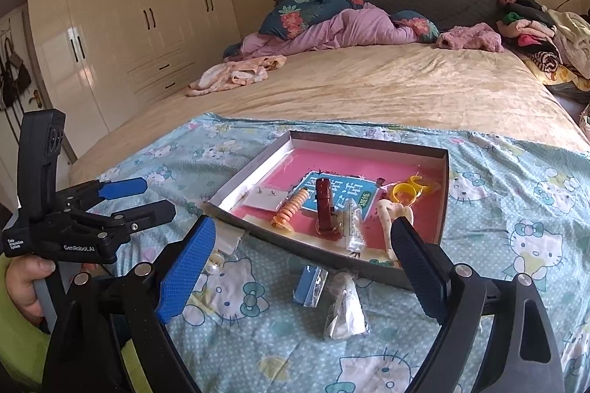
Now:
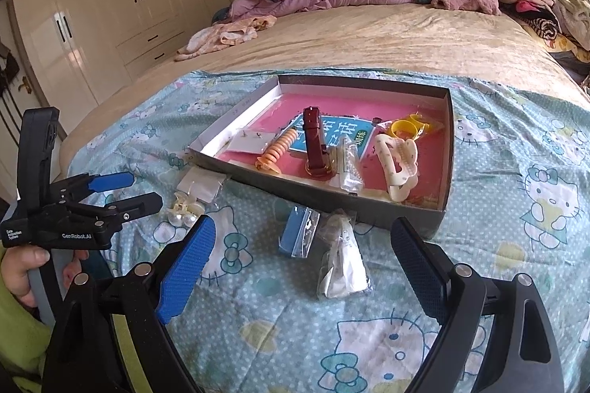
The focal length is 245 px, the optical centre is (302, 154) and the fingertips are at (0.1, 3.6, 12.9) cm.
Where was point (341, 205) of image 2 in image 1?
[346, 264]
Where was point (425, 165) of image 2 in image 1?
[420, 225]
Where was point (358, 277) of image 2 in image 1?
[358, 323]
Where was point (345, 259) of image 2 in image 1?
[348, 309]
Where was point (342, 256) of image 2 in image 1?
[345, 307]
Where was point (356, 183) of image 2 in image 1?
[359, 244]
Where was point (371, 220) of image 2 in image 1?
[371, 276]
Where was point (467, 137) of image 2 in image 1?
[462, 196]
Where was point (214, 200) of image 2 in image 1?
[234, 252]
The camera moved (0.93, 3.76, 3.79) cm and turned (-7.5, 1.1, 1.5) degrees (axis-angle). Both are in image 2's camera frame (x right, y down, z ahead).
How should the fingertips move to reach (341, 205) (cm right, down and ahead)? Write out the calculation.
In image 1: (346, 264)
Lens distortion: too large to triangulate
Depth ≈ 20.7 cm
Right of the camera = (x − centre x) × depth / focal length = (341 − 302) × 20.7 / 245 = 3.3 cm
Down from the camera = (y − centre y) × depth / focal length = (205 − 154) × 20.7 / 245 = 4.3 cm
Offset = (right, down, depth) − fingertips = (3.3, 4.3, 20.7) − (0.1, 3.6, 12.9) = (3.2, 0.7, 7.8) cm
Between the fingers? no
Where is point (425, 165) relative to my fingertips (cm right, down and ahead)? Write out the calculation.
In image 1: (420, 225)
Lens distortion: too large to triangulate
Depth ≈ 24.7 cm
Right of the camera ≈ 13.6 cm
Down from the camera ≈ 1.2 cm
Offset = (right, down, depth) − fingertips = (13.6, 1.2, 24.7) − (0.1, 3.6, 12.9) = (13.5, -2.4, 11.8) cm
Between the fingers? no
